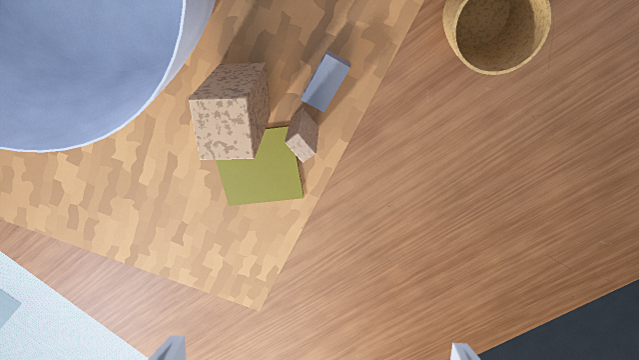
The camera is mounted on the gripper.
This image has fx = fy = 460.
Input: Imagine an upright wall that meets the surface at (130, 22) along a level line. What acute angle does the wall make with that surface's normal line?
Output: About 0 degrees.
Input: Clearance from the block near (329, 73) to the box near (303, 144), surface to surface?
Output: About 10 millimetres.
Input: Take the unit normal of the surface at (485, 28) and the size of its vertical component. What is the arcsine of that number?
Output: About 90 degrees.
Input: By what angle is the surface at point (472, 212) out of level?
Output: About 0 degrees.
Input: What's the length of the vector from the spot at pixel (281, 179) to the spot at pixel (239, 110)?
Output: About 132 millimetres.
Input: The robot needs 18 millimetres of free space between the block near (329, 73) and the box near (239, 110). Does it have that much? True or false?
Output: True.
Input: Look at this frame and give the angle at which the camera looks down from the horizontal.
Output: About 61 degrees.
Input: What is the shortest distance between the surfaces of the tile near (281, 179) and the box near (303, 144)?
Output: About 5 millimetres.
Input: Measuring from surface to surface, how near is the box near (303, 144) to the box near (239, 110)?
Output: About 18 millimetres.
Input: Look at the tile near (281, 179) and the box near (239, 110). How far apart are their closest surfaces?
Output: About 12 millimetres.
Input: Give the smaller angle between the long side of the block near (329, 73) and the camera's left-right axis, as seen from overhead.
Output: About 61 degrees.
